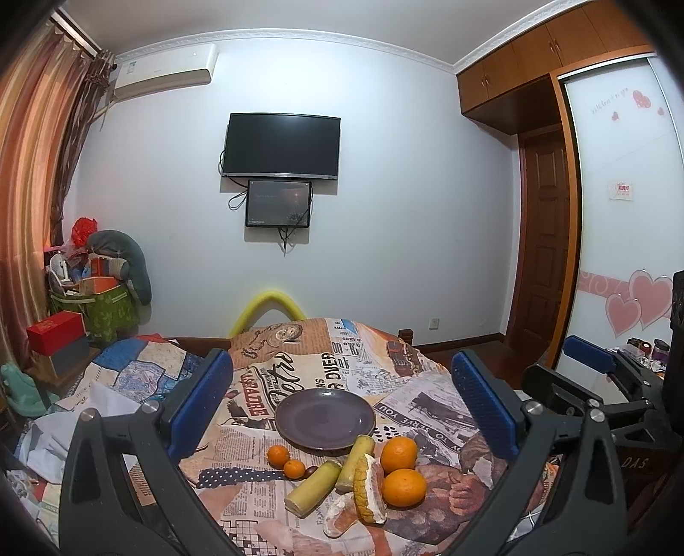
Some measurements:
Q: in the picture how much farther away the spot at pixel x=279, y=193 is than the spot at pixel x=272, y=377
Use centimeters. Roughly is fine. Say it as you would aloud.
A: Ninety centimetres.
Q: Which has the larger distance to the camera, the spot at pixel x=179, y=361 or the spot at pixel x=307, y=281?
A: The spot at pixel x=307, y=281.
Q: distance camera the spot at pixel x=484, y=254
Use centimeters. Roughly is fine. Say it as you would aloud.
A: Two hundred five centimetres.
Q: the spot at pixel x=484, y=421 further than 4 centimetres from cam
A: Yes.
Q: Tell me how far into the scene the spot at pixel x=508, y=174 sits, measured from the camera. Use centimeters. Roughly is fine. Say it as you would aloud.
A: Two hundred centimetres.
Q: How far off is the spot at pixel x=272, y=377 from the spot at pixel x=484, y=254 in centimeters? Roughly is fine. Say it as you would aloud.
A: Two hundred seven centimetres.
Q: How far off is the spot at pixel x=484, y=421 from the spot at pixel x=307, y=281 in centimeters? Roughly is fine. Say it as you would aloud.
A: One hundred sixty-seven centimetres.
